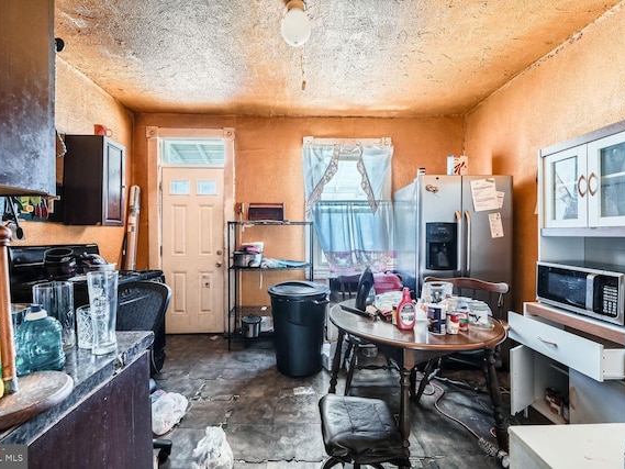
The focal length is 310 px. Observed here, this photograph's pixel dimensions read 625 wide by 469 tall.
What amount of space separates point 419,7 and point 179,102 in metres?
2.55

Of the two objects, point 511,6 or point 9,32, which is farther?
point 511,6

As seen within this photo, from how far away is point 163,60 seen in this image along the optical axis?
2.54 m

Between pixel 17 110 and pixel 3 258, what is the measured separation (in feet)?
1.08

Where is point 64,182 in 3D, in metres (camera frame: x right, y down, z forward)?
(-2.06, -0.43, 2.50)

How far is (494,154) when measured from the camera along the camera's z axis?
3.31 m

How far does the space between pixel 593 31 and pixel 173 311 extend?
4.52 metres

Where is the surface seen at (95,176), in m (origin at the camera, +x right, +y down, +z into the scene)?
(-1.83, -0.49, 2.54)

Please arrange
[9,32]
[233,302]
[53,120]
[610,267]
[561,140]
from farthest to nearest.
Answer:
[233,302], [561,140], [610,267], [53,120], [9,32]

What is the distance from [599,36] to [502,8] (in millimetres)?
735

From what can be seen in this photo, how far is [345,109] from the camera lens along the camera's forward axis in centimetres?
361

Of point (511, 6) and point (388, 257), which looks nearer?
point (511, 6)

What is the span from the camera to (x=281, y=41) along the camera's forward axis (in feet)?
7.58

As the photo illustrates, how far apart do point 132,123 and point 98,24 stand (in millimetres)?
1663

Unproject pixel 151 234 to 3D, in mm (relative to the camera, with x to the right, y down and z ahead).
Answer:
(-1917, -1, 3598)

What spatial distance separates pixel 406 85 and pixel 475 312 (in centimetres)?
226

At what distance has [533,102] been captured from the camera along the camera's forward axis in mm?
2732

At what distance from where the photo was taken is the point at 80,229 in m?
2.73

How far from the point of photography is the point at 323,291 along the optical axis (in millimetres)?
2747

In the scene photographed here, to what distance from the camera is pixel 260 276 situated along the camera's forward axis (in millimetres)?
3741

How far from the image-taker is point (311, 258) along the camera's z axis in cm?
357

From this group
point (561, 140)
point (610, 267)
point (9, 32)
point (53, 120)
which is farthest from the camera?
point (561, 140)
